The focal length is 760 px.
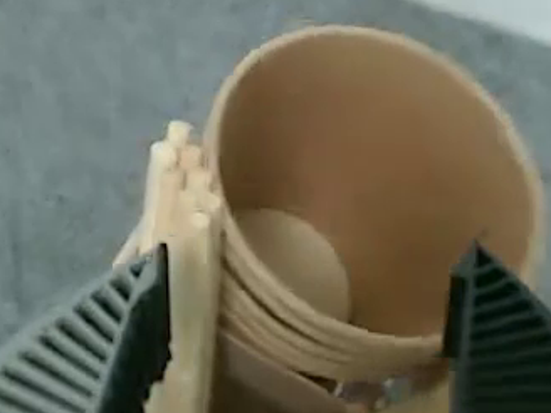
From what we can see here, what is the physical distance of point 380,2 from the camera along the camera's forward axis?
1.335ft

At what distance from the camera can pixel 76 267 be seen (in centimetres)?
31.1

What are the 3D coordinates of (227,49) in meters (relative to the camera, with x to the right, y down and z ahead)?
(-0.023, -0.076, 0.365)

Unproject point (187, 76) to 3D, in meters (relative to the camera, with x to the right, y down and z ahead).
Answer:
(-0.041, -0.061, 0.353)

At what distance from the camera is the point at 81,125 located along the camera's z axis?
0.328m

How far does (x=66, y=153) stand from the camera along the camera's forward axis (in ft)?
1.056

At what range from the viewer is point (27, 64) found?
1.073ft

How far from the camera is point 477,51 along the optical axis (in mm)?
351

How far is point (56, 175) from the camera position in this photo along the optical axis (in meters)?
0.318

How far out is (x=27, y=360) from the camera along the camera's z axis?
0.321 ft

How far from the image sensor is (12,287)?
0.299m

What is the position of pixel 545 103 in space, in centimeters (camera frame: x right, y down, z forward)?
(12.4, -4.8, 36.0)
